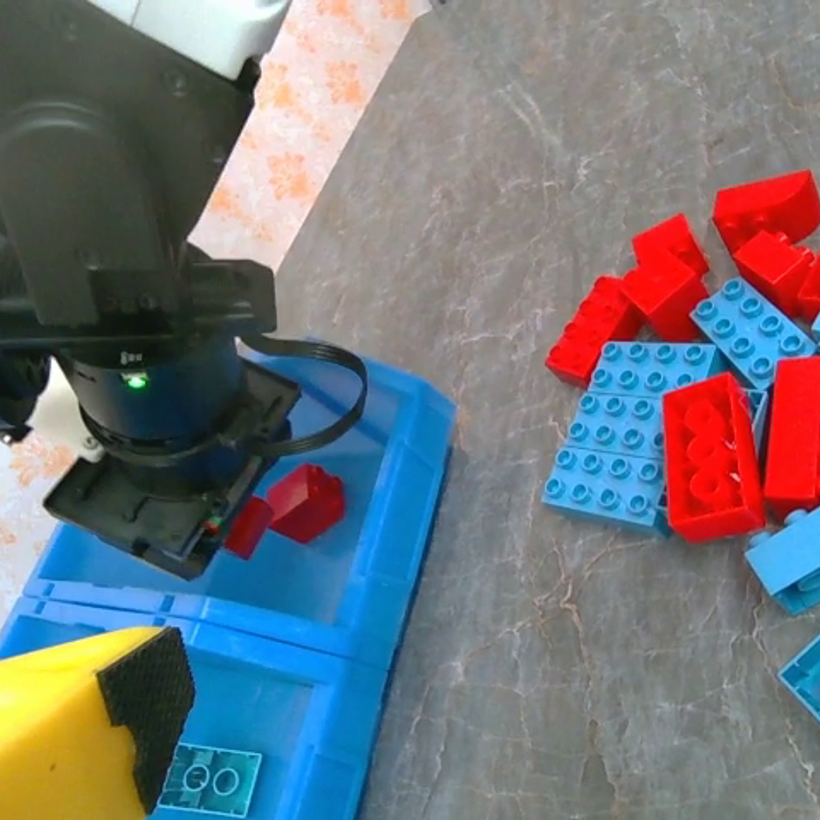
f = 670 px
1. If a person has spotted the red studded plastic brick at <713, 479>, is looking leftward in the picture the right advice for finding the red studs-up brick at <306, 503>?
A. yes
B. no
A.
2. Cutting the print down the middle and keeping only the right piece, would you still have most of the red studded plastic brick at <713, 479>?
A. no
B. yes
B.
